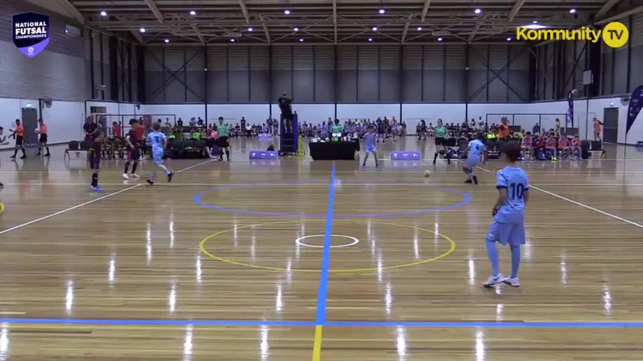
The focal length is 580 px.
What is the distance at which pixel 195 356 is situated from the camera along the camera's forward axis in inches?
194

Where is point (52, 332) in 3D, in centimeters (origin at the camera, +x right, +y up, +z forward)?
(-251, -142, 545)

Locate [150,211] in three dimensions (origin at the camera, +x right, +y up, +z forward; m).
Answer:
(-3.65, -0.67, 12.46)

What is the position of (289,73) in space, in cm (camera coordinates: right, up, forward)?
(-299, 986, 5394)

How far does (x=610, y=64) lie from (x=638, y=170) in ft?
71.5

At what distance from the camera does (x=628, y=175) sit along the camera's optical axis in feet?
63.6

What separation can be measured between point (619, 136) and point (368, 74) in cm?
2276

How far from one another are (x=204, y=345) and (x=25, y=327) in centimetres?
183

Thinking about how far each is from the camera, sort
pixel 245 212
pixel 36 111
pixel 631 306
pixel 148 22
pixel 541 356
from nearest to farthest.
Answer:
1. pixel 541 356
2. pixel 631 306
3. pixel 245 212
4. pixel 36 111
5. pixel 148 22

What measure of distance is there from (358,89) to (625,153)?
28.5m

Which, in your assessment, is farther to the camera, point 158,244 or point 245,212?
point 245,212

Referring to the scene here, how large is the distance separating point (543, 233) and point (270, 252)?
4814mm

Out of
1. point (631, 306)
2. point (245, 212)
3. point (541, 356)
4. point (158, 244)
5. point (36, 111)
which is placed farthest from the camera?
point (36, 111)

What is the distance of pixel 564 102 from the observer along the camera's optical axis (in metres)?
44.9

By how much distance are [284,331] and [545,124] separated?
47.6 m

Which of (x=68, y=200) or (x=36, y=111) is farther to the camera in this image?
(x=36, y=111)

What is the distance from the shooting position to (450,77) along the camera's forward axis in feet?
176

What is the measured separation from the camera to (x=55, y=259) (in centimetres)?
823

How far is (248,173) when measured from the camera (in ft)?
67.5

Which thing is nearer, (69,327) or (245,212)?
(69,327)

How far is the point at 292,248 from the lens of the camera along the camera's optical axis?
899 centimetres

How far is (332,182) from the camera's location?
58.7ft

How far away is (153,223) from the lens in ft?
36.3
